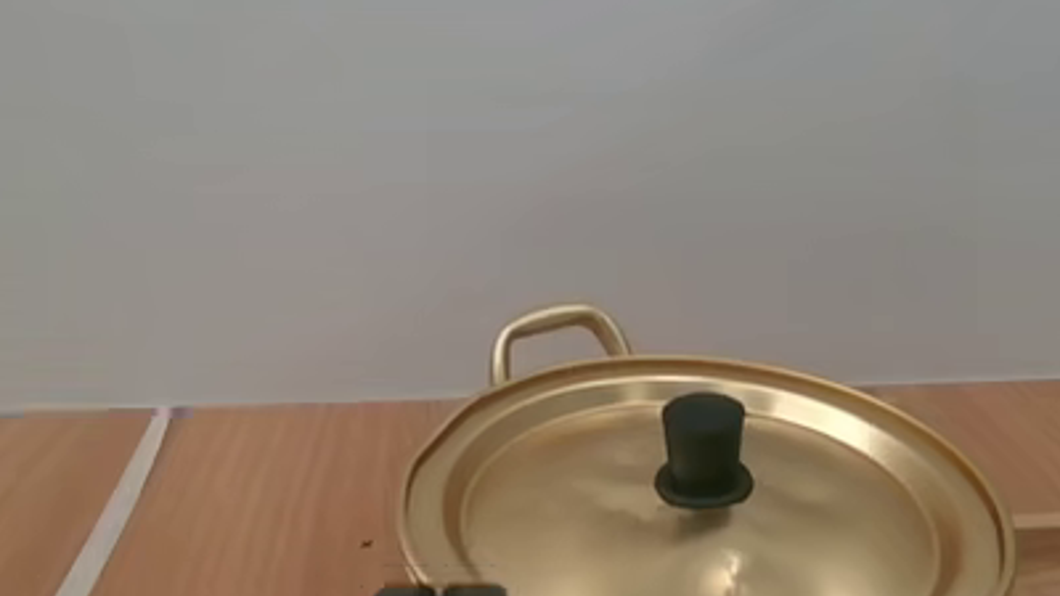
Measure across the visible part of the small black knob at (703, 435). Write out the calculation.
Actual span ~ 3.1 cm
Edge pixels: (703, 393), (703, 507)
Span in the image = 507 - 393 = 114 px
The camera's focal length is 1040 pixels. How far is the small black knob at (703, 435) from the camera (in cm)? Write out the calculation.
Distance from the camera = focal length * actual span / span in the image = 1040 * 3.1 / 114 = 28.3 cm
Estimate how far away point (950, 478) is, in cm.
30.3
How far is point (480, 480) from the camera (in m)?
0.308
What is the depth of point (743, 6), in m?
0.425
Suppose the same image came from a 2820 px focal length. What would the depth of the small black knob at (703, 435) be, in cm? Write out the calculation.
Distance from the camera = focal length * actual span / span in the image = 2820 * 3.1 / 114 = 76.7 cm
